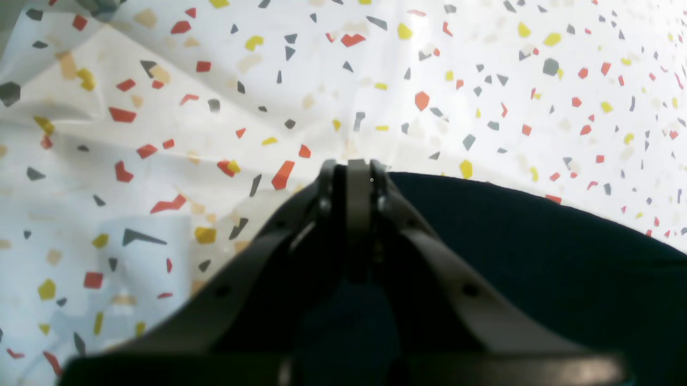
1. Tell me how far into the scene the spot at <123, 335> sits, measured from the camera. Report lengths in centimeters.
Depth: 17.0 cm.
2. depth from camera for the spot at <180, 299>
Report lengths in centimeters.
The spot at <180, 299> sits about 17.5 cm away.
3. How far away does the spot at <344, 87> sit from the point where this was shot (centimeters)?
It's about 19.8 cm away.
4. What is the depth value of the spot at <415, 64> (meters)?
0.208 m or so.
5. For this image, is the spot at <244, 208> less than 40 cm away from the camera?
yes
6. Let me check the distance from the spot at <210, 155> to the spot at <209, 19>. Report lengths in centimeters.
Around 8.7 cm, point to point.
